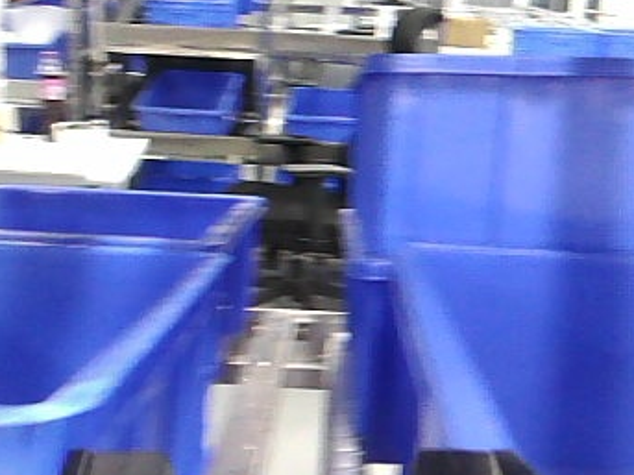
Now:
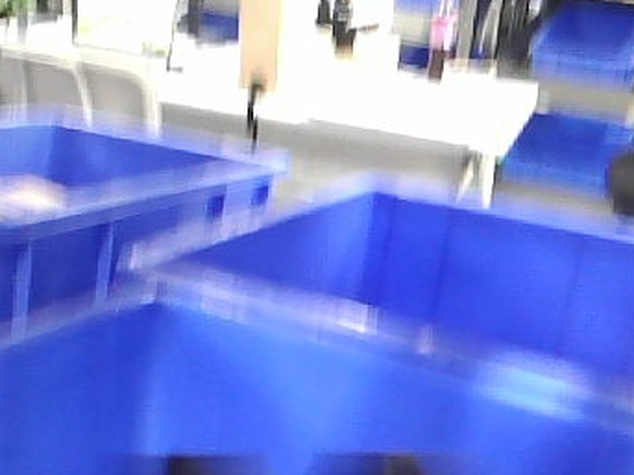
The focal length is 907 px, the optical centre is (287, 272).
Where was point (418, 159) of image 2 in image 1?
hidden
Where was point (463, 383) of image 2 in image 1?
[77, 247]
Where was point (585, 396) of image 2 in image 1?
[162, 241]
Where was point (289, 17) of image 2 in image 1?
out of view
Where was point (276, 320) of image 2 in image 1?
out of view
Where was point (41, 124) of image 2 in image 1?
out of view
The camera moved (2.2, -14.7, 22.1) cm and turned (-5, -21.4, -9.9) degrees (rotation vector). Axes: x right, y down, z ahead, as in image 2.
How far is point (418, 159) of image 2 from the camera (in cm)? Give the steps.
Same point in image 1: hidden, so can't triangulate
Estimated depth ~ 172.3 cm
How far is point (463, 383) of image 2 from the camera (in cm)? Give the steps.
Same point in image 1: (77, 247)
Lens distortion: small
Without the rotation = (77, 247) rotated by (5, 21.4, 9.9) degrees = (433, 162)
Parallax in y = 162 - 383 = -221 px
Pixels from centre = 162 - 272 = -110 px
Depth = (focal length * move down - pixels from centre * move ahead) / parallax = (907 * (-14.7) - (-110) * 22.1) / (-221) = (-13332.9 - (-2431)) / (-221) = -10901.9 / (-221) = 49.3 cm
